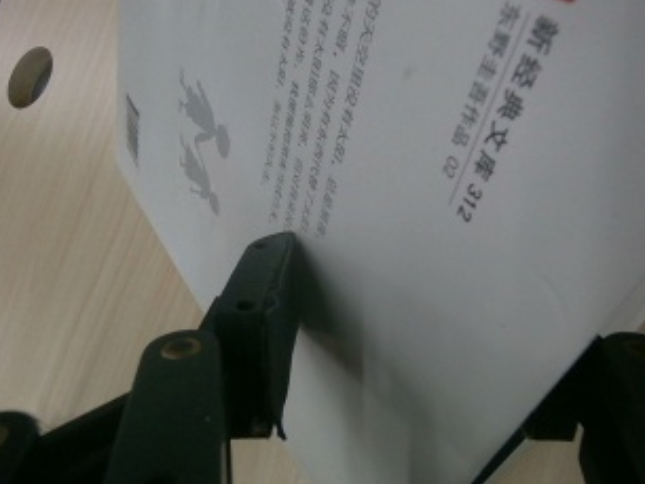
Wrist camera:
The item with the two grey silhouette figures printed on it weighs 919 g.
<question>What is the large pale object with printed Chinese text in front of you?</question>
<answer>A book</answer>
<question>Tell me which of the point at <244, 51> and the point at <434, 301> is more distant from the lens. Format: JSON</question>
<answer>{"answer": "point at <244, 51>"}</answer>
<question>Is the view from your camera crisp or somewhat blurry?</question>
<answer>Somewhat blurry</answer>
<question>Given the point at <7, 303> and the cover at <483, 146>, return the one closer to the camera. Format: JSON</question>
<answer>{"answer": "cover at <483, 146>"}</answer>
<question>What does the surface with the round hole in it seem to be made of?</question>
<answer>It seems to be made of light wood or a wood-look laminate.</answer>
<question>how far apart the point at <352, 318> and the cover at <483, 146>
In centimeters, please. Format: JSON</question>
<answer>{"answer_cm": 4.5}</answer>
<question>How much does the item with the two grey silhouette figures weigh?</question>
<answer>919 g</answer>
